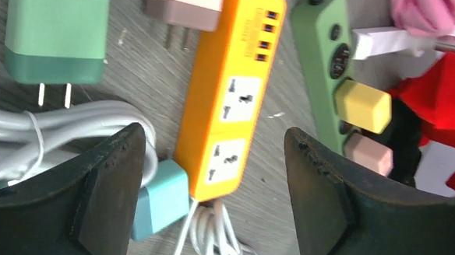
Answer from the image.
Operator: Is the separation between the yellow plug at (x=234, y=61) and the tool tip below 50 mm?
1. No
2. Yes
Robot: 1
